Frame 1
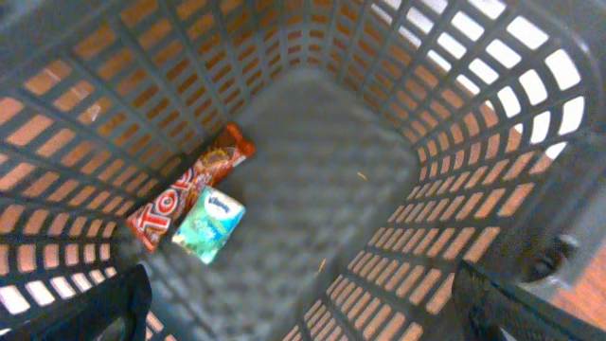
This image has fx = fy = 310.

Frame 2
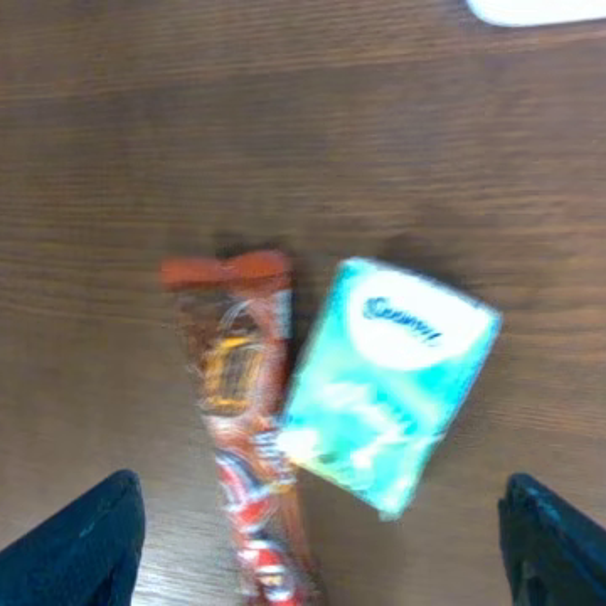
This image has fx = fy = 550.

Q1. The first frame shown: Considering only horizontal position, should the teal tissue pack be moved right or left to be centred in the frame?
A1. Right.

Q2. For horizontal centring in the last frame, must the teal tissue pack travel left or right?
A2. Left.

